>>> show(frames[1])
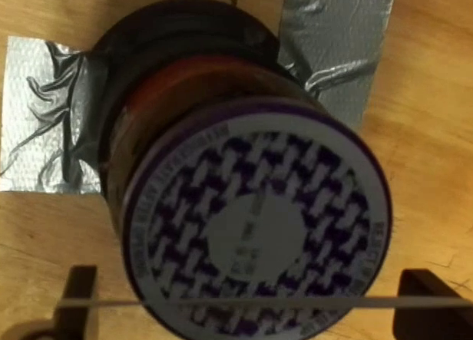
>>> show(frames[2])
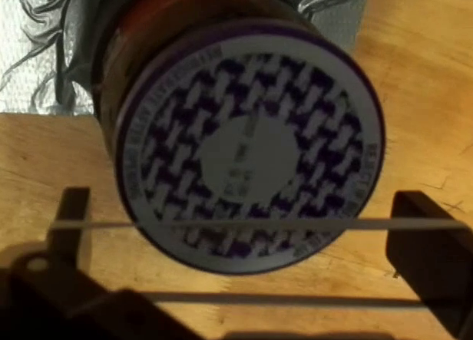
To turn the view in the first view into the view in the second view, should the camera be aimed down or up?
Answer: Down.
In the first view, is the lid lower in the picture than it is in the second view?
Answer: Yes.
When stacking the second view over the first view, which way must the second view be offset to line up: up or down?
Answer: Down.
